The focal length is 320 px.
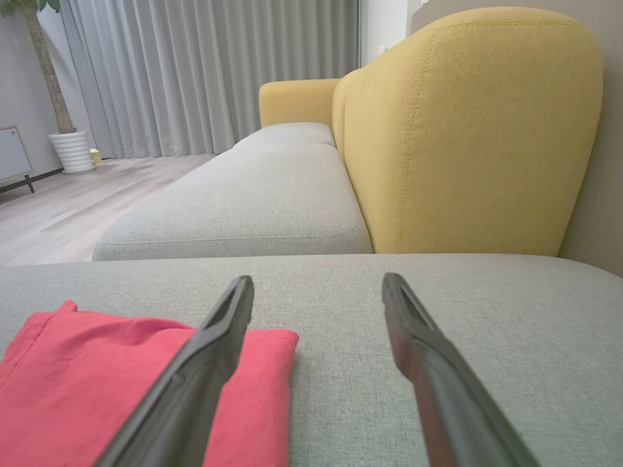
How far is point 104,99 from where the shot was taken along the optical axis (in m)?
3.588

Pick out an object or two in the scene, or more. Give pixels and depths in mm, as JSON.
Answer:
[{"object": "white plant pot", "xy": [71, 150], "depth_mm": 3018}]

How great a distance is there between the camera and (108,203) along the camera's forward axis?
2.055 metres

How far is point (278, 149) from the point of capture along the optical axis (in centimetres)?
134.3

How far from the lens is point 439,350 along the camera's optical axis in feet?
0.244

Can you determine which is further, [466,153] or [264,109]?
[264,109]

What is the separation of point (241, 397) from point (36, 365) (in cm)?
13.7

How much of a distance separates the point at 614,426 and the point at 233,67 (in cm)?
388.8

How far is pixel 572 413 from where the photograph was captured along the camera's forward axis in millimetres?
191

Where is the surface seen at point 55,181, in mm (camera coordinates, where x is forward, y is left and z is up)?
(2802, 2241, 452)

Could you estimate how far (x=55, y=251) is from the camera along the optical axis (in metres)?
1.404

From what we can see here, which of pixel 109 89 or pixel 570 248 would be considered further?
pixel 109 89

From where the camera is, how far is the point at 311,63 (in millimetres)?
3430

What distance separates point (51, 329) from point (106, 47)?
4226mm

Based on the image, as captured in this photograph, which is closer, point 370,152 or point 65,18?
point 370,152

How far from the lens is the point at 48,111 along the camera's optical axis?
3.087 meters

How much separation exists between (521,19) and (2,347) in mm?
699

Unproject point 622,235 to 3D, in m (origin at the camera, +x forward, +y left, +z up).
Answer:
(0.442, -0.446, -0.001)
